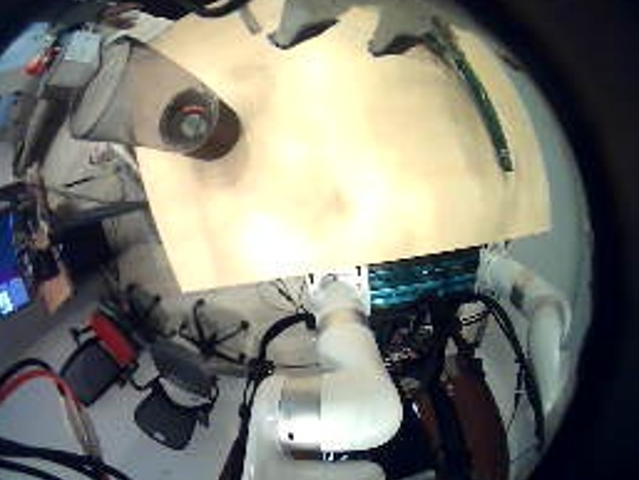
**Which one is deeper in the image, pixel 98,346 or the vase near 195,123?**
Pixel 98,346.

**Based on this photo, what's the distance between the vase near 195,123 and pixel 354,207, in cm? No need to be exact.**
About 28 cm.

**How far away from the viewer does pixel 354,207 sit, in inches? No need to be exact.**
About 14 in.

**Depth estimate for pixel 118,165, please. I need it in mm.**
About 825 mm.

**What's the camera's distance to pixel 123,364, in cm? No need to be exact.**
About 71 cm.

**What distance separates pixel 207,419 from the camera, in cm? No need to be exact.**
About 59 cm.

